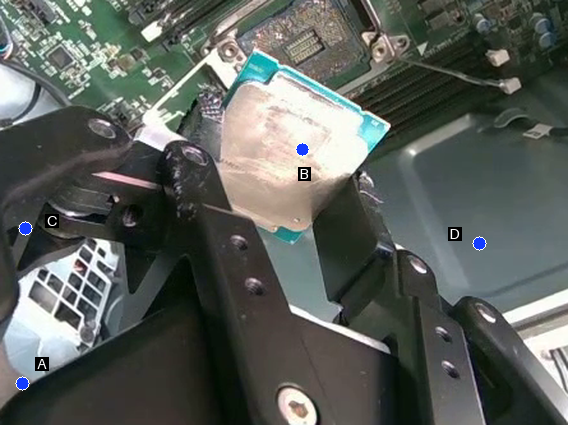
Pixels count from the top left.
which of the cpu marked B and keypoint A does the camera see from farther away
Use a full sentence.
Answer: Of the cpu marked B and keypoint A, the one sitting further away is the cpu marked B.
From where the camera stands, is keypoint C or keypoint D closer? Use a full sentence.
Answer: In the comparison between keypoint C and keypoint D, the closer to the camera is keypoint C.
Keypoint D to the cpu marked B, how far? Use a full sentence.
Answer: Going straight from keypoint D to the cpu marked B covers 147 millimetres.
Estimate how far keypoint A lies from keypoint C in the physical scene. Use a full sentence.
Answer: Measured point to point, keypoint C and keypoint A are 34 millimetres apart.
